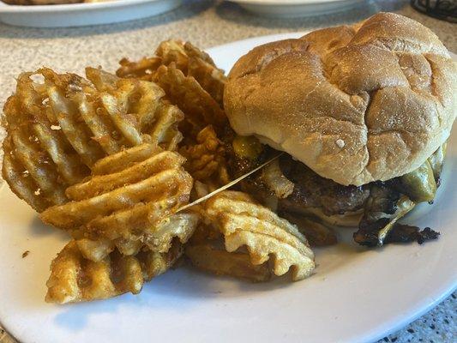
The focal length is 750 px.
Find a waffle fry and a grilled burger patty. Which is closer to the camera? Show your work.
Waffle fry: pixel (128, 200), depth ~ 30.5 cm
Grilled burger patty: pixel (301, 180), depth ~ 35.2 cm
Compare the depths: 30.5 < 35.2
Closer to the camera: waffle fry
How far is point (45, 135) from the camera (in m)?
0.33
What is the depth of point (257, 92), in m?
0.35
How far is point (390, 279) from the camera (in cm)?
30.6
